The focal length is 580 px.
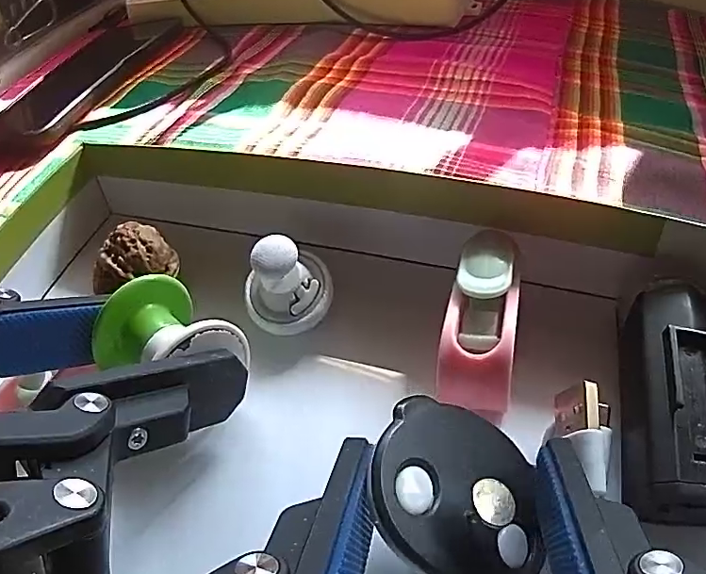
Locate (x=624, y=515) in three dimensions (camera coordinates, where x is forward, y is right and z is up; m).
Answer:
(0.087, 0.046, -0.040)

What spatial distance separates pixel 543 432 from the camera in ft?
0.456

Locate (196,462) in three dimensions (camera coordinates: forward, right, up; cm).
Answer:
(14.6, -4.3, -4.6)

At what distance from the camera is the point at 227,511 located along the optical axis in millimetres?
136

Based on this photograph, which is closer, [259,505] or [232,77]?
[259,505]

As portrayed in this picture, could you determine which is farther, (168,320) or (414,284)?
(414,284)

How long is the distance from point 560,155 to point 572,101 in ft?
0.173

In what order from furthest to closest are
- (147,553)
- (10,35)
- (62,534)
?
(10,35) → (147,553) → (62,534)

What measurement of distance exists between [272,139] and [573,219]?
0.143m

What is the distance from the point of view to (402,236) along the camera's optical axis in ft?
0.581

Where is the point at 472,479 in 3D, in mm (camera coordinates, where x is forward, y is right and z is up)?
(103, 22, -36)

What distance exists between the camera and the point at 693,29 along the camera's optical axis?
32.4cm

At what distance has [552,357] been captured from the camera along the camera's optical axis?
153 mm

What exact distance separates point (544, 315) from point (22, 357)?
14.6 cm

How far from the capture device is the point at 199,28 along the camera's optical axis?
37.8 cm

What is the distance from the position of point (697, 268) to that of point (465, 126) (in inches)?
5.09

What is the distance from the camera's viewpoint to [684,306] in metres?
0.132

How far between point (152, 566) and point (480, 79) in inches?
9.83

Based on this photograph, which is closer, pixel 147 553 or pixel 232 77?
pixel 147 553

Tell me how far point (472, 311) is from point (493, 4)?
0.970 feet

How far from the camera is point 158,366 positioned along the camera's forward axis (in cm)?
12.4

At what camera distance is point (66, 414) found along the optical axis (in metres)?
0.096

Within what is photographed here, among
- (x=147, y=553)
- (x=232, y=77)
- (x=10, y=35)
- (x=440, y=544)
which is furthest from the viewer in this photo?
(x=10, y=35)
